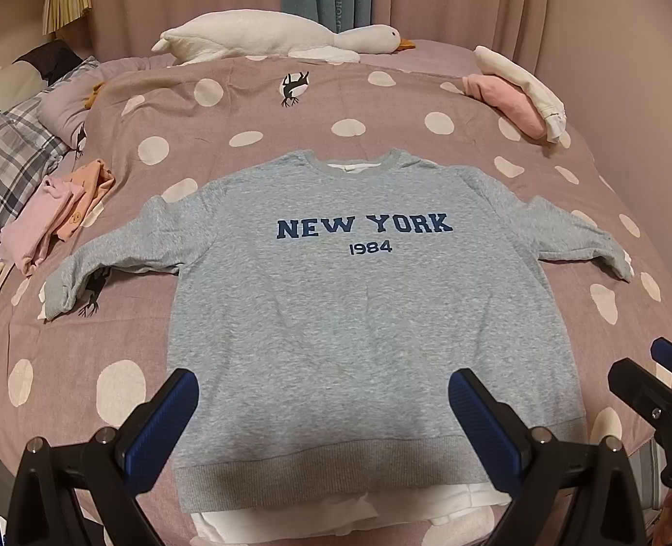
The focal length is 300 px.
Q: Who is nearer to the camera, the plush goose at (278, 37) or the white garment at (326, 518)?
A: the white garment
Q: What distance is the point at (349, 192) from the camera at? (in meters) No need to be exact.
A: ~0.40 meters
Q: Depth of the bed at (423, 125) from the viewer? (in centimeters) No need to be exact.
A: ~56 centimeters
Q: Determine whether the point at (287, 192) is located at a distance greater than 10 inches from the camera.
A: yep
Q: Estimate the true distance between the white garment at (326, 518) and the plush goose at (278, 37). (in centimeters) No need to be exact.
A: ~92 centimeters
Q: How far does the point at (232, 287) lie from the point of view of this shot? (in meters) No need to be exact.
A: ~0.30 meters
